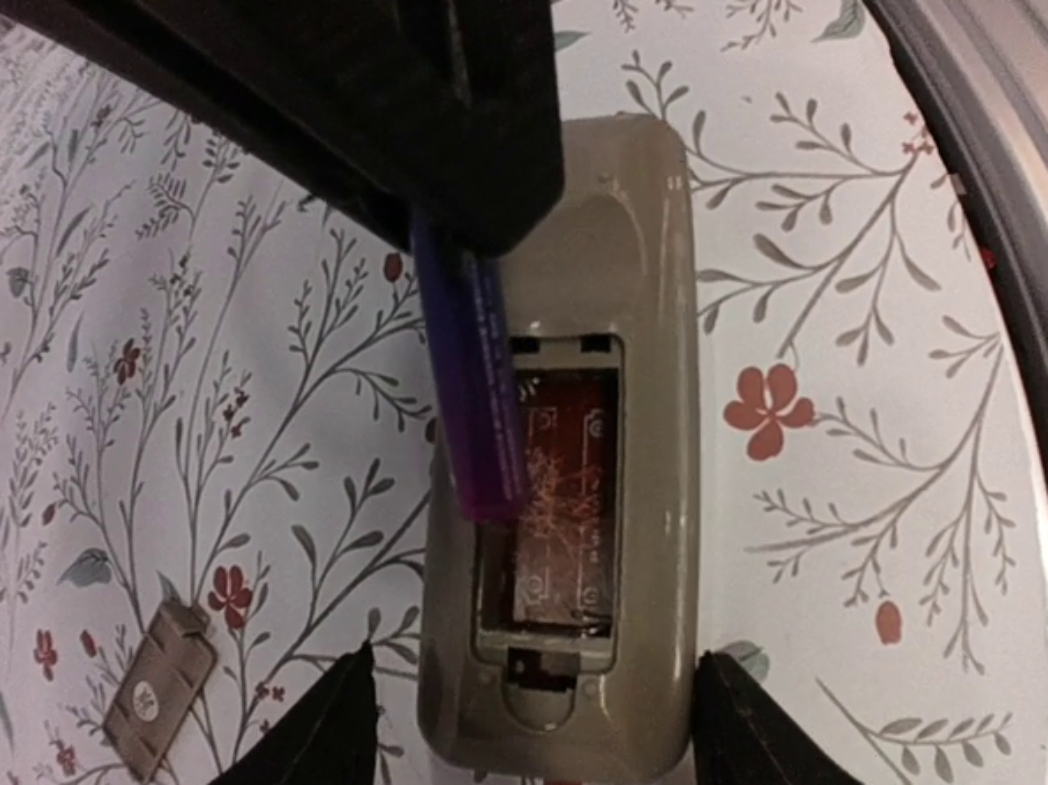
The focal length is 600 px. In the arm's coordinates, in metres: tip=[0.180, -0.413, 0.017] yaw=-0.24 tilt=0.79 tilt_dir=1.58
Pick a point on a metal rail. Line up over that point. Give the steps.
Metal rail: at (1013, 316)
Spot straight below the gripper: (534, 683)
Gap right in the image ~ 0.112 m
Gap up in the image ~ 0.069 m
Image right, in the arm's axes = (cos(yaw), sin(yaw)) = (cos(-0.24), sin(-0.24)) = (0.971, -0.238)
Image up, in the arm's axes = (-sin(yaw), cos(yaw)) = (0.238, 0.971)
Move = gap right * image right + gap up * image up = 0.112 * (0.971, -0.238) + 0.069 * (0.238, 0.971) = (0.125, 0.040) m
Goal = tip + move = (0.180, -0.413) + (0.125, 0.040) = (0.305, -0.373) m
Distance to move = sqrt(0.125**2 + 0.040**2) = 0.131 m
Lined up before the move (within 0.02 m)? 0.131 >= 0.02, so no
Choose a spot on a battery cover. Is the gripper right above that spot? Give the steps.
Battery cover: at (159, 688)
Spot straight below the gripper: (534, 683)
Gap right in the image ~ -0.106 m
Gap up in the image ~ -0.020 m
Image right, in the arm's axes = (cos(yaw), sin(yaw)) = (cos(-0.24), sin(-0.24)) = (0.971, -0.238)
Image up, in the arm's axes = (-sin(yaw), cos(yaw)) = (0.238, 0.971)
Move = gap right * image right + gap up * image up = -0.106 * (0.971, -0.238) + (-0.020) * (0.238, 0.971) = (-0.108, 0.006) m
Goal = tip + move = (0.180, -0.413) + (-0.108, 0.006) = (0.072, -0.407) m
Distance to move = sqrt((-0.108)**2 + 0.006**2) = 0.108 m
Lined up (within 0.02 m)? 0.108 >= 0.02, so no
